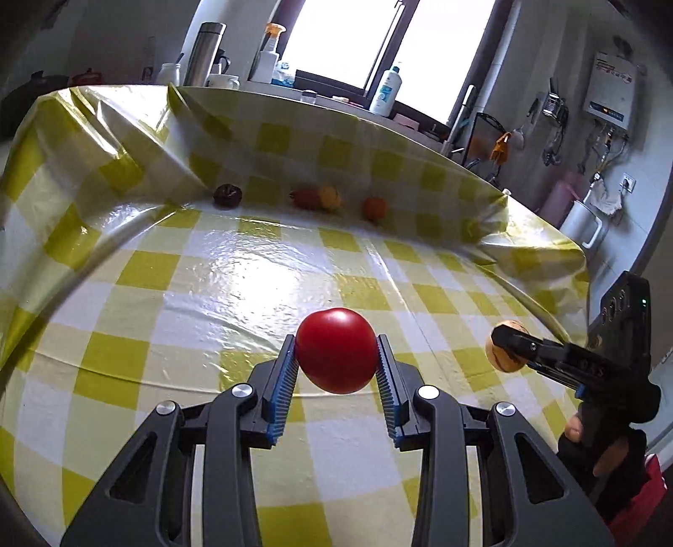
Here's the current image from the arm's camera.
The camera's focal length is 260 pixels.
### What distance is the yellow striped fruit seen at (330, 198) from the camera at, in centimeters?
42.1 centimeters

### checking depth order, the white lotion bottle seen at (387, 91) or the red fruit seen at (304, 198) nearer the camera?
the red fruit

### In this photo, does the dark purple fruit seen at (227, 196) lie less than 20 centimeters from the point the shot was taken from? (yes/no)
no

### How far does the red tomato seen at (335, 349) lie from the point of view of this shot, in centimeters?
10.0 centimeters

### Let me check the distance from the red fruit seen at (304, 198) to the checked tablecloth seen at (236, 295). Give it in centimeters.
24.0 centimeters

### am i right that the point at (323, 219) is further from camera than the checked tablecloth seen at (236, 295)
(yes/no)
yes

